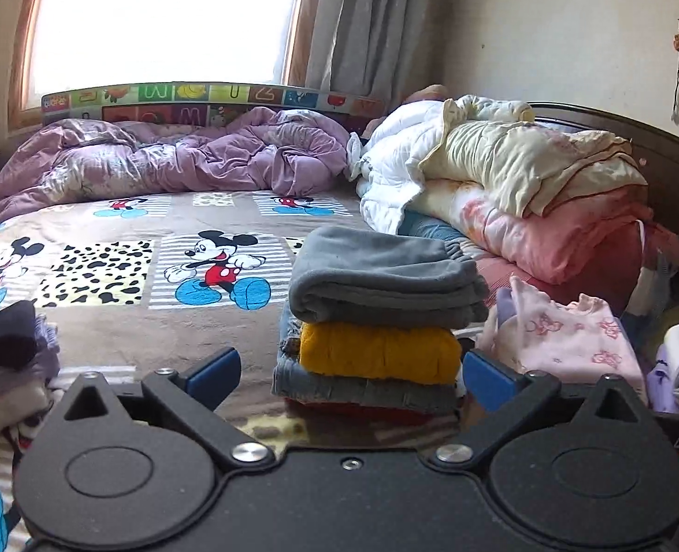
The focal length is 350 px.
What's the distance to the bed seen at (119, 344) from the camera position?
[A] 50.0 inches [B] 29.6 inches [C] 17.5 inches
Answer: C
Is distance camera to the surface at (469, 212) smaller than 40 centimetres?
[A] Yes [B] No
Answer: B
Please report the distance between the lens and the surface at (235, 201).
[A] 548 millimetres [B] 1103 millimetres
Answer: B
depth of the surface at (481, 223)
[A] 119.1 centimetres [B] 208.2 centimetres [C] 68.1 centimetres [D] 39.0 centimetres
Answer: C
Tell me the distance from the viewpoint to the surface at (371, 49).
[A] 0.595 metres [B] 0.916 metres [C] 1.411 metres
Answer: C
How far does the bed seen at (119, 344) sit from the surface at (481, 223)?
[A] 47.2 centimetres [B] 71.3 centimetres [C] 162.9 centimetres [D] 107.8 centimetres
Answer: B
